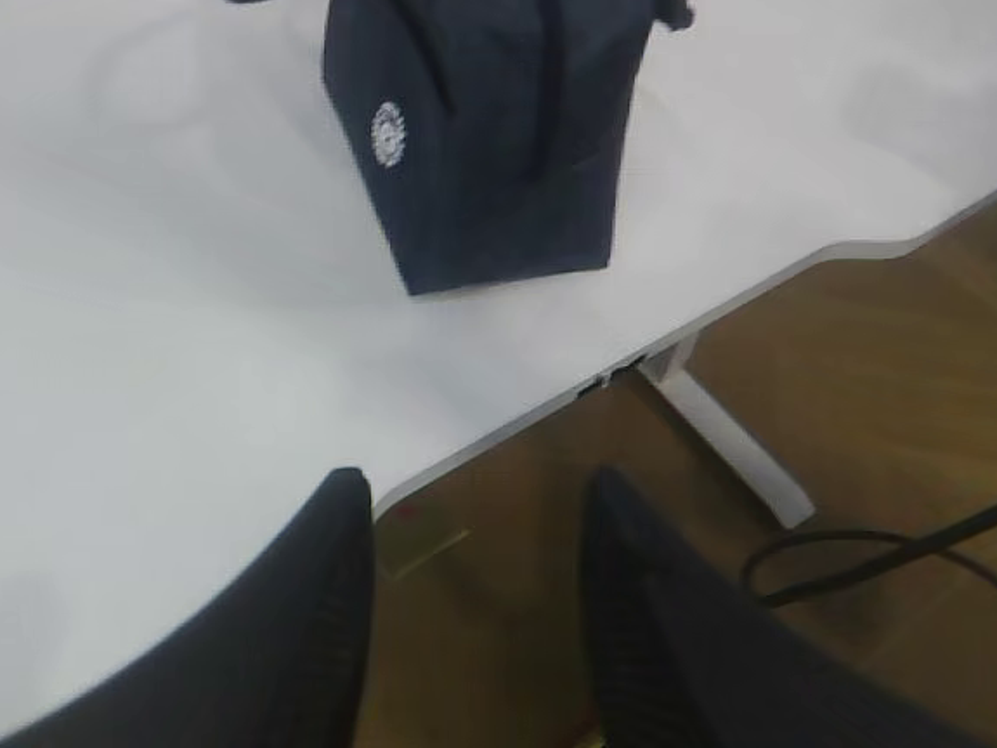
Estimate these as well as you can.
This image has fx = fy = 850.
| fingers to the lunch bag near (489,104) forward along the gripper's axis | 26.8 centimetres. |
| the lunch bag near (489,104) L-R distance from jaws | Right: 0.8 centimetres. |
| Up/down to aim the gripper at the lunch bag near (489,104) (camera frame) | Up. |
